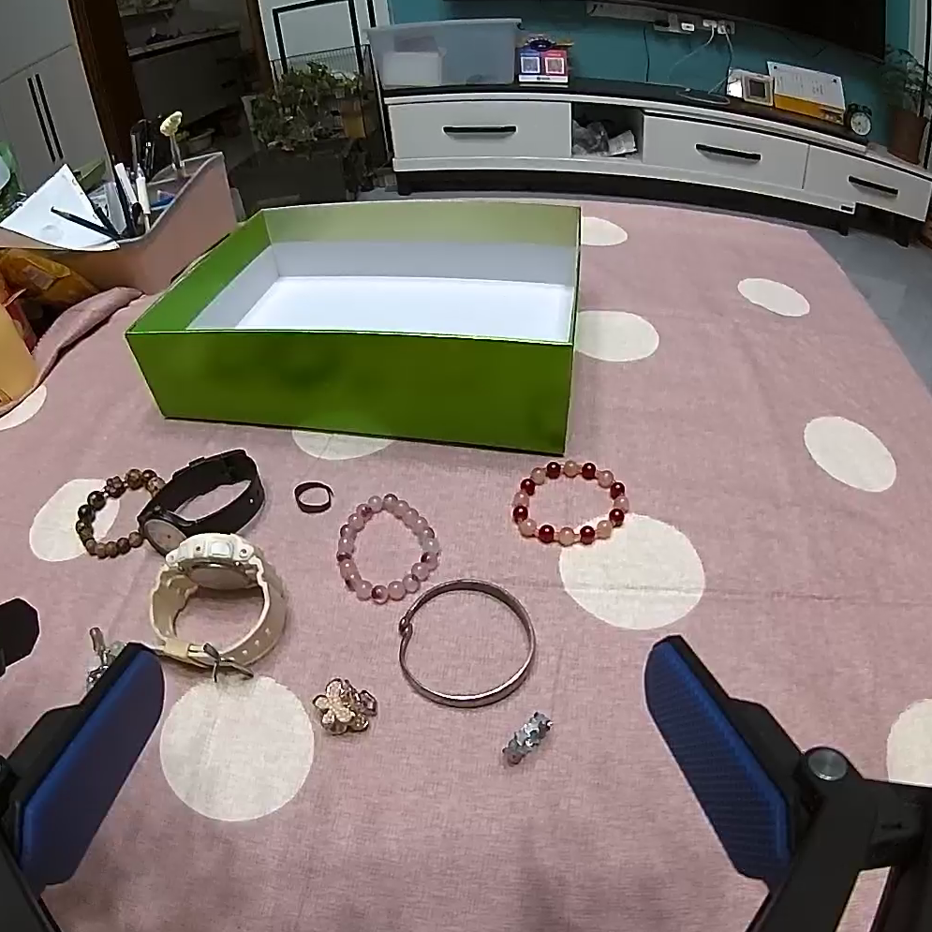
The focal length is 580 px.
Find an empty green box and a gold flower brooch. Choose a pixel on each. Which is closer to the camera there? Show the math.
Empty green box: at (360, 383), depth ≈ 31.5 cm
Gold flower brooch: at (346, 706), depth ≈ 22.0 cm
Depths: 22.0 < 31.5
Closer to the camera: gold flower brooch
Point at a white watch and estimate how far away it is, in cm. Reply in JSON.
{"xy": [219, 594], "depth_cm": 27.7}
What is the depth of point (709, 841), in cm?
16.7
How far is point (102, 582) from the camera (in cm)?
29.0
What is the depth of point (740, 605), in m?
0.236
